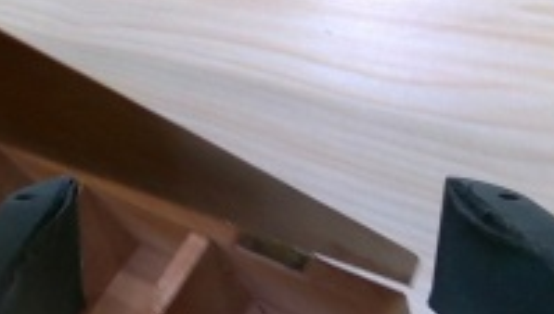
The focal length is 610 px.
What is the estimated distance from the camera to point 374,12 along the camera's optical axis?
1.047ft

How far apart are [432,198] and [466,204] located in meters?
0.152

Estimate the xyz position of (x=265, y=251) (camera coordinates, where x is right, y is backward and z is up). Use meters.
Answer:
(-0.004, -0.189, -0.030)

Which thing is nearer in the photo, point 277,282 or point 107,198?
point 277,282

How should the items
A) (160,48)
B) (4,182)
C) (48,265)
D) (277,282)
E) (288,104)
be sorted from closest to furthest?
(48,265) < (277,282) < (4,182) < (288,104) < (160,48)

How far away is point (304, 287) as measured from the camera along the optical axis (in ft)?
0.621

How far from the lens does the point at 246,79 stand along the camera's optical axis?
1.032ft

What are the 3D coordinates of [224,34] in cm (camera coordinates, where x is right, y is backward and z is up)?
(-3.1, -34.1, 6.9)

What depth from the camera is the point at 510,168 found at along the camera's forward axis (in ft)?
0.803

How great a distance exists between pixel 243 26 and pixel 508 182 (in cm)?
16.8

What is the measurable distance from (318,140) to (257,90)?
0.049 metres

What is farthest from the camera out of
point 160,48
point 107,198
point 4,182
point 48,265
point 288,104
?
point 160,48

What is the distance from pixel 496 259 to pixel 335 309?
112 millimetres

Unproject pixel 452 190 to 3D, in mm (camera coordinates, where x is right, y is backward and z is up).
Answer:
(28, -102, -6)

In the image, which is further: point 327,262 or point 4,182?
point 4,182

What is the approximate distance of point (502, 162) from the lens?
247 mm

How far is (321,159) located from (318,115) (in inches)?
1.03

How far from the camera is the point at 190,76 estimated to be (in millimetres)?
328

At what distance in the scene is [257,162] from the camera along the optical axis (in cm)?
28.0

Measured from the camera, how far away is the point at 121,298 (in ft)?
0.824

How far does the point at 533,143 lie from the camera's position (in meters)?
0.249

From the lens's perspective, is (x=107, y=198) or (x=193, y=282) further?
(x=107, y=198)

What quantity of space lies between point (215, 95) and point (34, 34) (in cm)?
16.7
